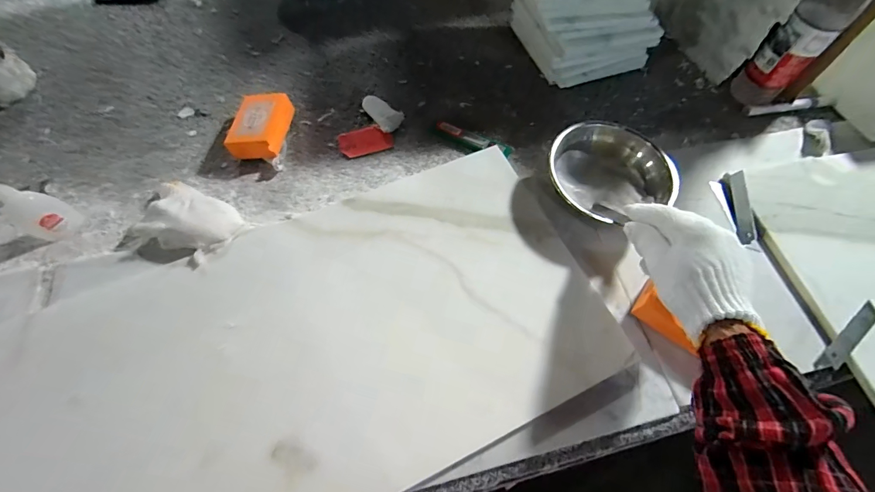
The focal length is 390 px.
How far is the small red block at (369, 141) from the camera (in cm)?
53.8
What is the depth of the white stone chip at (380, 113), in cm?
55.7
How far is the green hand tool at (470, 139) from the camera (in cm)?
53.4
